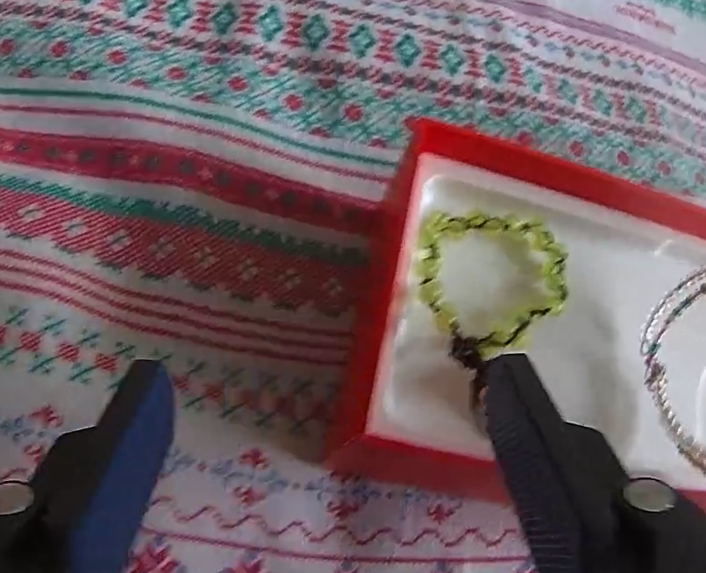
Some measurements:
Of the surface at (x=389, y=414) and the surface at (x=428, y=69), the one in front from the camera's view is the surface at (x=389, y=414).
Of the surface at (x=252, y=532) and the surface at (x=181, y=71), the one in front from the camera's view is the surface at (x=252, y=532).
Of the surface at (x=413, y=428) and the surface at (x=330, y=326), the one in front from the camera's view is the surface at (x=413, y=428).
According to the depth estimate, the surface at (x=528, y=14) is 0.279 m from the camera.
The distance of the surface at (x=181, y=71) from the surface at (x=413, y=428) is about 0.155 m.
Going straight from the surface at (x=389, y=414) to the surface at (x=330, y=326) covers 0.062 m.
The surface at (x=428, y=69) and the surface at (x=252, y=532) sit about 0.190 m from each other.
